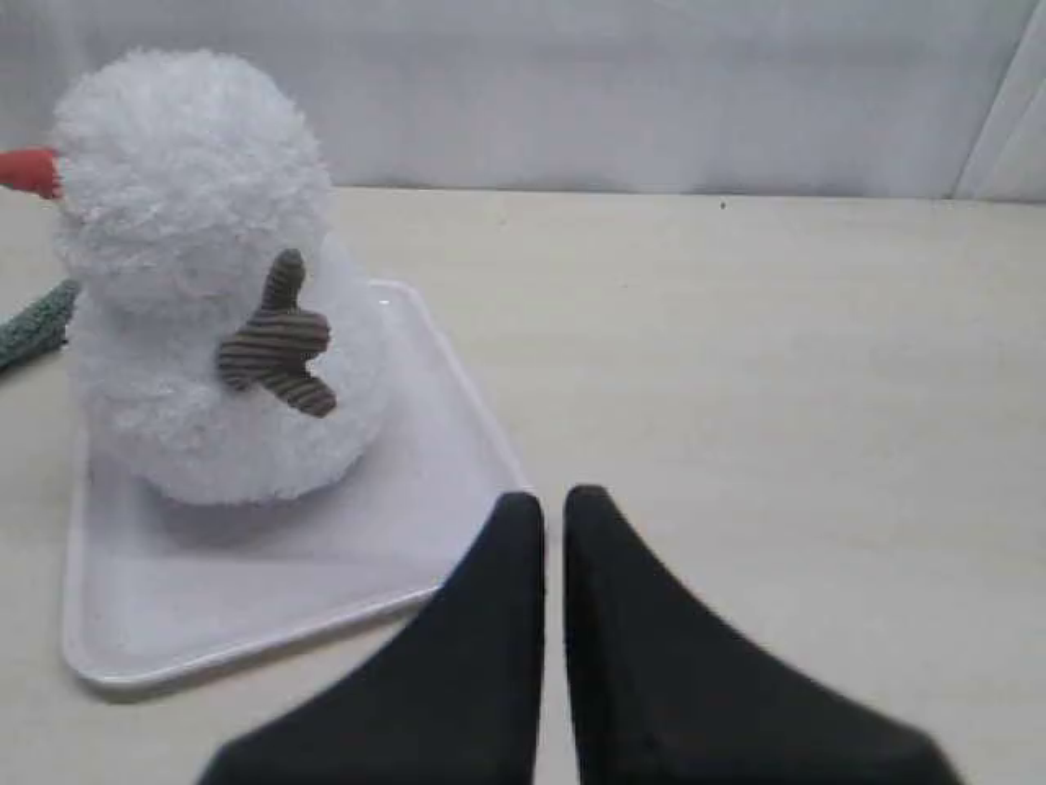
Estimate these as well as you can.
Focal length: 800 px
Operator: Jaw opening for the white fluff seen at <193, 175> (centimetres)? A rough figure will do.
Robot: 11cm
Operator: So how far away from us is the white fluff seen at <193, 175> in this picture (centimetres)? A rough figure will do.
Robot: 30cm
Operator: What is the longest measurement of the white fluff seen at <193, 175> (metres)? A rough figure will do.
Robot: 0.18m
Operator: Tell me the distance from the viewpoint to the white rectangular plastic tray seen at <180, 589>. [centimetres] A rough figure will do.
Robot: 34cm
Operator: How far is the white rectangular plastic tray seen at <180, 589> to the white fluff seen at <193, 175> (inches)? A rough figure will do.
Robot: 7in
